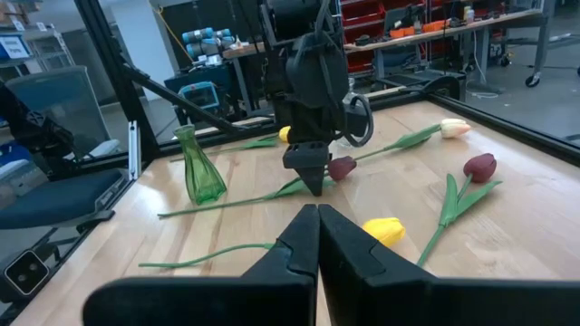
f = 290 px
[INFO] the surface at (517, 119) camera depth: 243 cm
[INFO] measured depth of the surface at (130, 159): 69 cm
[INFO] the surface at (45, 119) observed depth: 72 cm
[INFO] the surface at (414, 19) or the surface at (323, 241) in front: the surface at (323, 241)
[INFO] the surface at (428, 208) depth estimate: 37 cm
[INFO] distance between the surface at (323, 241) and the surface at (130, 159): 72 cm
